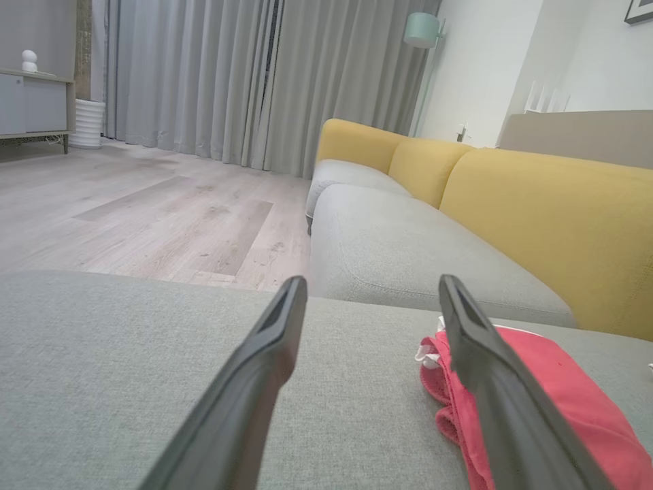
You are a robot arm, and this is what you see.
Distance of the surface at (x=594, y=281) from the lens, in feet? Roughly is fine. Approximately 2 feet.
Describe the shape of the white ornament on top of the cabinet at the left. Two stacked rounded balls
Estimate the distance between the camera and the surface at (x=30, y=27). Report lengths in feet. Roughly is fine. 8 feet from the camera.
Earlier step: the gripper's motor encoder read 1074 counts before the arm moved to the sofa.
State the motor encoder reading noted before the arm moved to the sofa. The gripper's motor encoder read 1074 counts.
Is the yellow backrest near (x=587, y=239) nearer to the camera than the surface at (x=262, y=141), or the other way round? The yellow backrest near (x=587, y=239) is the nearer one.
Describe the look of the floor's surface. The floor has pale wood-look planks with visible grain and some darker boards.
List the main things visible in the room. Sofa, folded red fabric, curtains, floor lamp, cabinet, white ornament, picture frame
